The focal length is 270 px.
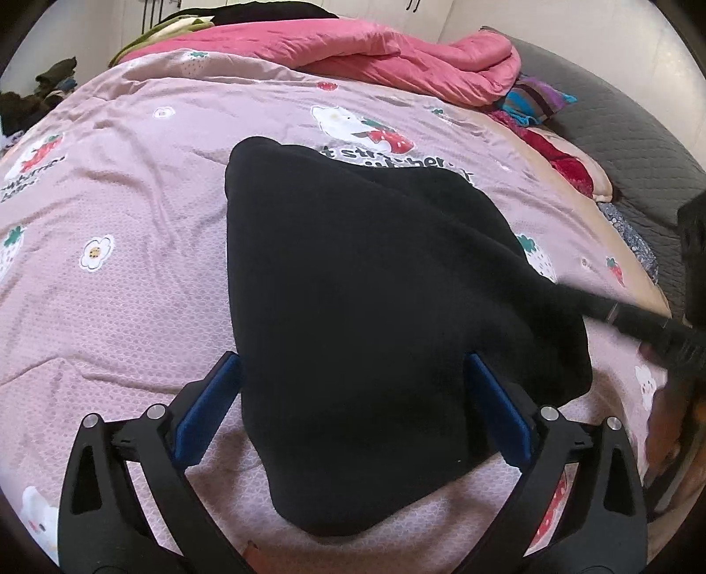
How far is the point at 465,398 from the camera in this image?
112mm

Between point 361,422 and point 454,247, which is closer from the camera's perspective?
point 361,422

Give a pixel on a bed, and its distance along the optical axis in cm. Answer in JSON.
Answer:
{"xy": [132, 274], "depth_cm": 14.0}

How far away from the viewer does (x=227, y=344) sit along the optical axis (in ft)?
0.45

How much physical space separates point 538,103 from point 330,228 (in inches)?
53.78

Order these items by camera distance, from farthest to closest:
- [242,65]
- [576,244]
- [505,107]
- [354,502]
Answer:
[505,107], [242,65], [576,244], [354,502]

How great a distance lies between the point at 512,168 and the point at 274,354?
1.825 feet

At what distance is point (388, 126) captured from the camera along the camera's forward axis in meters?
0.39

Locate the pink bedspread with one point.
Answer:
(110, 264)

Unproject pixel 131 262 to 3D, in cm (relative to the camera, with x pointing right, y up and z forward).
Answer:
(-15.6, 1.3, 14.5)

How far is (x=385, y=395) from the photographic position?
0.358 feet

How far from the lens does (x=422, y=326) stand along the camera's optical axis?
126 millimetres

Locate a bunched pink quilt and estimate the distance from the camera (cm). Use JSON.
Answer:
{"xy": [397, 58], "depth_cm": 69.4}

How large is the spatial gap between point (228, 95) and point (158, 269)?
34.7cm

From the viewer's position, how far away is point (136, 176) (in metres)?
0.18

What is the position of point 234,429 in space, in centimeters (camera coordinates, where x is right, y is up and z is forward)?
(-5.8, -7.4, 11.1)

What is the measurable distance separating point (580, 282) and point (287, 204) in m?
0.37

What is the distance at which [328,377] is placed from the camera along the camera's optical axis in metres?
0.11

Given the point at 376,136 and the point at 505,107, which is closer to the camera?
the point at 376,136

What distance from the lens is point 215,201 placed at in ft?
0.66

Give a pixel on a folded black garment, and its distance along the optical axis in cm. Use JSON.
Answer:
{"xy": [366, 318], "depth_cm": 12.3}
